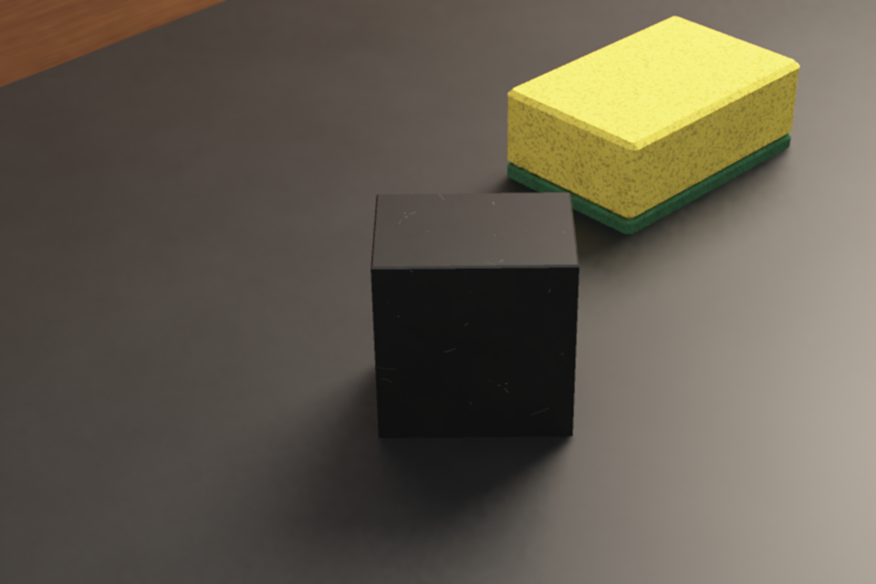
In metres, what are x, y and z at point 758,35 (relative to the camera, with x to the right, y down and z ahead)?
(0.143, -0.115, 0.715)

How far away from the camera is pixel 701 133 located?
578 mm

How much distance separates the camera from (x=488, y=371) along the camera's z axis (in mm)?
465

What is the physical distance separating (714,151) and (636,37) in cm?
6.5

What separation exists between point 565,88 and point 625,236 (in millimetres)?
61

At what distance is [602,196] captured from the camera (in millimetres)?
574

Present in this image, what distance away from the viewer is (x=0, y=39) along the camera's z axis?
2.646 ft

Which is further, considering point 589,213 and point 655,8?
point 655,8

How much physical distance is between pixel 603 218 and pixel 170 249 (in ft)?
0.511

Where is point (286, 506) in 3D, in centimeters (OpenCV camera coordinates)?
(-4.3, 6.1, 45.5)

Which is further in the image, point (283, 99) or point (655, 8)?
point (655, 8)

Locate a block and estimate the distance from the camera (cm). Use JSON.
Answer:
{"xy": [474, 315], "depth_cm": 45.4}

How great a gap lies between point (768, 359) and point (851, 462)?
0.054 m

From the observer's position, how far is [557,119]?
22.67 inches

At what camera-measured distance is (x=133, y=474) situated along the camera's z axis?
46.8 cm

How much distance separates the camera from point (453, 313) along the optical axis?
45.4cm

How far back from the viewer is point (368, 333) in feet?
1.725

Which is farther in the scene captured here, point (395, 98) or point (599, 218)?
point (395, 98)
